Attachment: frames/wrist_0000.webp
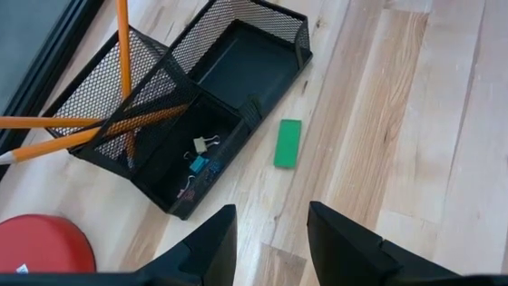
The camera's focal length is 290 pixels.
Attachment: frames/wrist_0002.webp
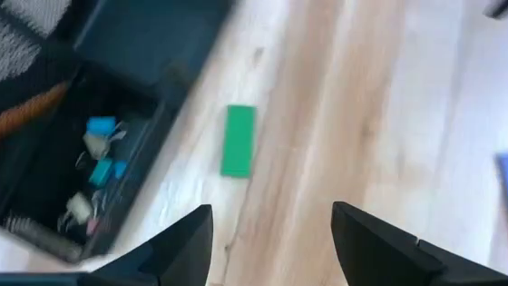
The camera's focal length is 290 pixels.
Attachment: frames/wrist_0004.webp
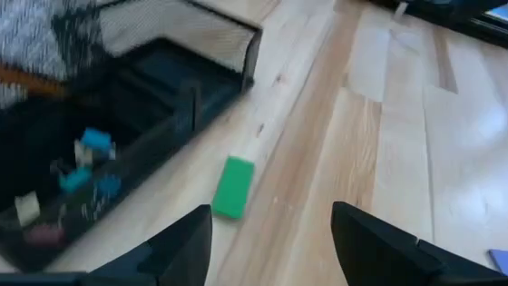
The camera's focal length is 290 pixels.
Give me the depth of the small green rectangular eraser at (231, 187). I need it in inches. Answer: ~7.3 in.
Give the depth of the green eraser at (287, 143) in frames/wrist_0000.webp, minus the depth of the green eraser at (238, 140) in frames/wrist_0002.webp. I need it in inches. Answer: 2.9 in.
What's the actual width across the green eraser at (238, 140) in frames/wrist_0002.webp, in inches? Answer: ~0.8 in.
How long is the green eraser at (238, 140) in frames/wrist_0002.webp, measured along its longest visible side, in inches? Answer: ~1.9 in.
